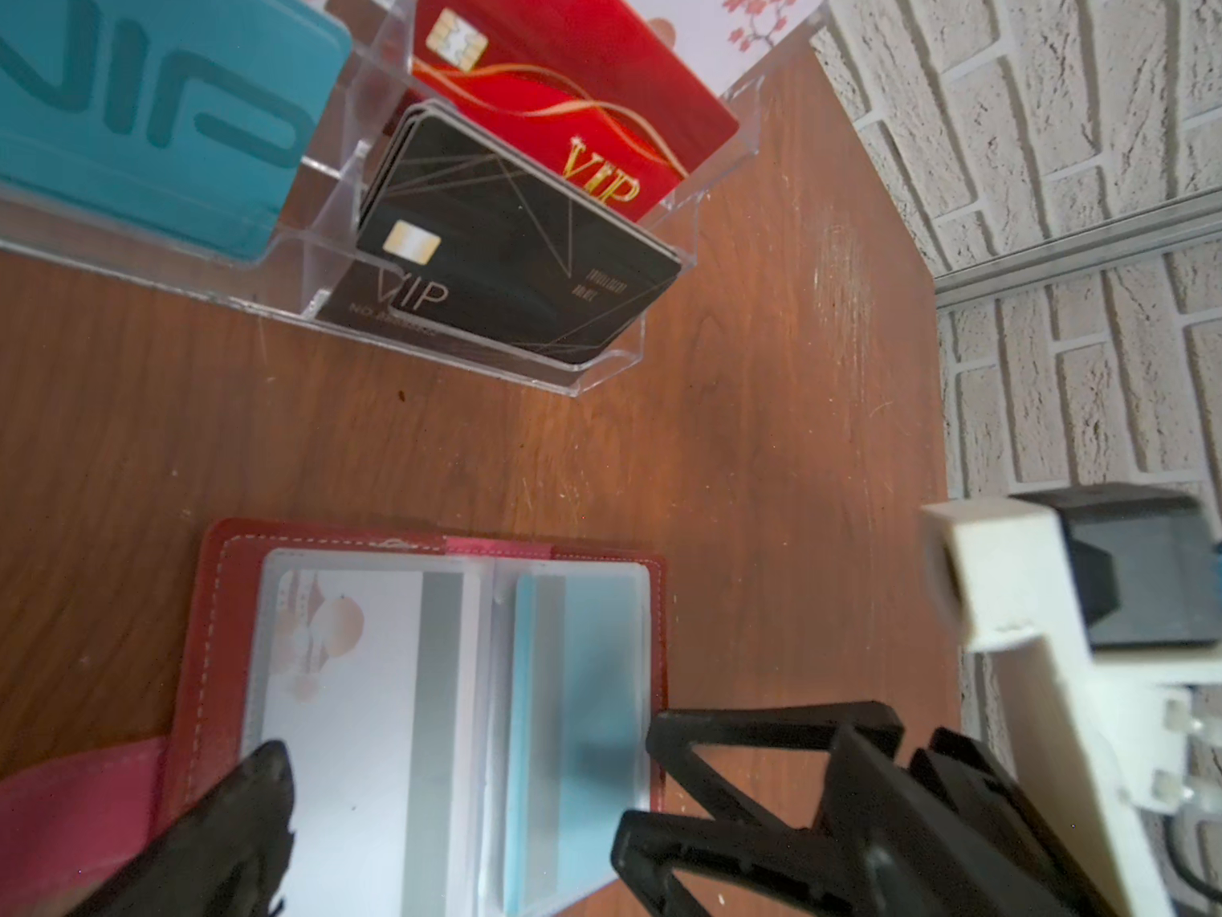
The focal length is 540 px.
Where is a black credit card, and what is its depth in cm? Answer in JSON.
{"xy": [535, 272], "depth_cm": 14.4}
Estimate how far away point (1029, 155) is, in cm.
51.7
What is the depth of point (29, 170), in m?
0.096
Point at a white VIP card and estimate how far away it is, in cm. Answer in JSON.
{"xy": [723, 5], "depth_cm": 13.6}
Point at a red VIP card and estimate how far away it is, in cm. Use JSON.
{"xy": [535, 48], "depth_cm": 12.0}
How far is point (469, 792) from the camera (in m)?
0.144
